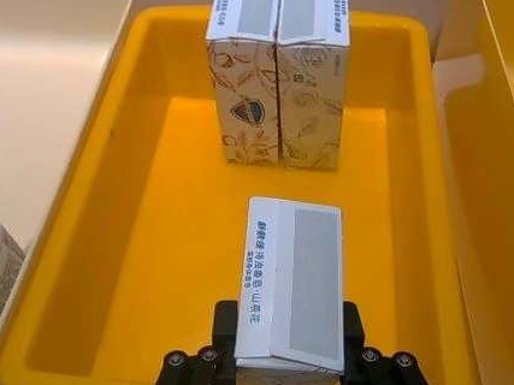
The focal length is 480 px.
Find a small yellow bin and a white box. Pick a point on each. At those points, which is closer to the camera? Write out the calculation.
Small yellow bin: pixel (141, 243), depth ≈ 28.7 cm
White box: pixel (246, 7), depth ≈ 24.4 cm
Depths: 24.4 < 28.7
Answer: white box
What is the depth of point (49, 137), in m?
0.338
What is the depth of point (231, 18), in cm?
24.0
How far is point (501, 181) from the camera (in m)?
0.198
